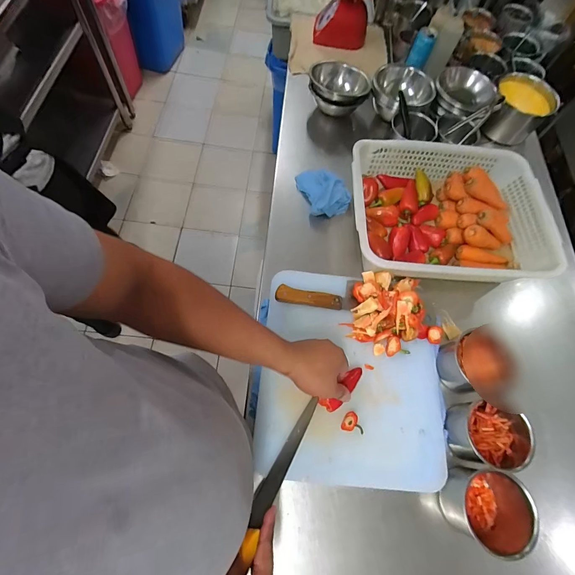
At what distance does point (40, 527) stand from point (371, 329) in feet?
1.813

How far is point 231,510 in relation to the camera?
33.7 cm

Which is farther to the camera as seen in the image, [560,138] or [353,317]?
[560,138]

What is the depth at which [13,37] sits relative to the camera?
3.966 feet

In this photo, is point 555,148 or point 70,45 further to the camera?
point 555,148

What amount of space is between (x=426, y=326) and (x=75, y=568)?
62.7 cm

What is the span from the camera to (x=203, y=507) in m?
0.290

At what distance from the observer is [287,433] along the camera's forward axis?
0.558 meters

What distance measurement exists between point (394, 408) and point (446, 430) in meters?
0.108

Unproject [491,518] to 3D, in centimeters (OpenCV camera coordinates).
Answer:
(35.4, 40.1, 55.6)

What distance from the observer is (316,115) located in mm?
971

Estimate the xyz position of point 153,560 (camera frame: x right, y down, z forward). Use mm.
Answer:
(-98, 200, 235)

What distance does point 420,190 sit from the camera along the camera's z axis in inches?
30.87

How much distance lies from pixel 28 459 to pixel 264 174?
181.5 cm

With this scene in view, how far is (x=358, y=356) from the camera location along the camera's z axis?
2.107 ft

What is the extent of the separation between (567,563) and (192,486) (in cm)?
68.5

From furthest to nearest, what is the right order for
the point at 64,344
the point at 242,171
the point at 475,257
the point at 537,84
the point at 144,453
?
the point at 242,171
the point at 537,84
the point at 475,257
the point at 144,453
the point at 64,344

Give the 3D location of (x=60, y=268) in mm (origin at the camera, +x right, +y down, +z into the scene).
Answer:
(-185, -16, 261)

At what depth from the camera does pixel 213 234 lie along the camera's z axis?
1693mm

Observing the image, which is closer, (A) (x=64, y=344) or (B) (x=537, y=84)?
(A) (x=64, y=344)

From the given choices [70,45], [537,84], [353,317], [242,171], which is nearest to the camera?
[353,317]

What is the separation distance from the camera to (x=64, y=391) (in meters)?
0.206

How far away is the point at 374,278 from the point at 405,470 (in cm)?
35.7
